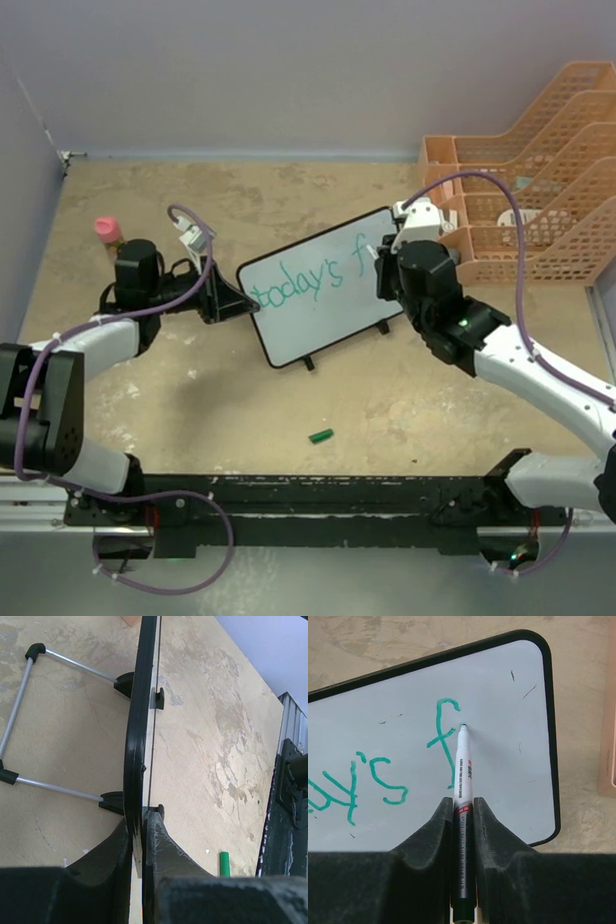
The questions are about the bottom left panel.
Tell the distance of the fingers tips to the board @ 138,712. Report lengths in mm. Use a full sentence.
Measured from the fingertips, the board @ 138,712 is 78 millimeters away.

